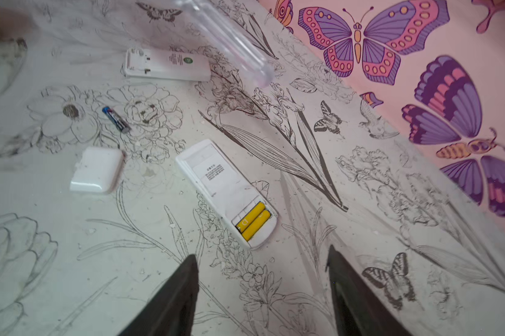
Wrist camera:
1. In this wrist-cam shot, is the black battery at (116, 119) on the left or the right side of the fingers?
Left.
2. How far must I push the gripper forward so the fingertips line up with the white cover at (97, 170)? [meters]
About 0.133m.
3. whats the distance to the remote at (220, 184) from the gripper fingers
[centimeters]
About 17.6cm.
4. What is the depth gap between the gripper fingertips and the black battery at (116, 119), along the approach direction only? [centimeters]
About 19.8cm.
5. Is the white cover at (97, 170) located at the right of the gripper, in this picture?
No.
